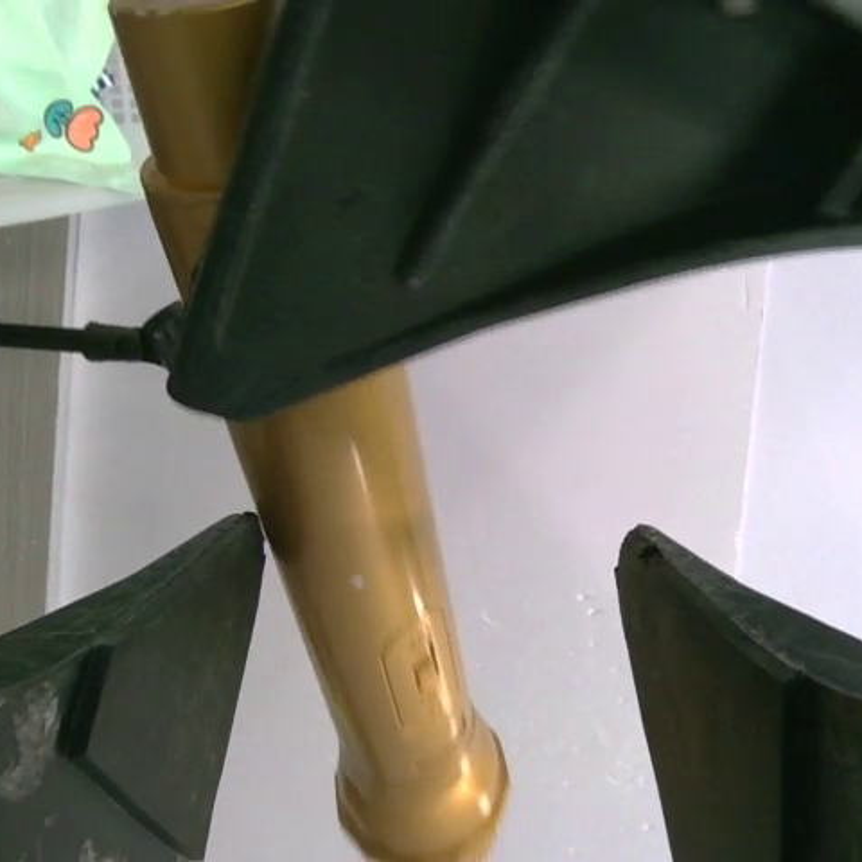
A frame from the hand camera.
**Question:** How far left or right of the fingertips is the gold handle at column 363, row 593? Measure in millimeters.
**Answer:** left 14 mm

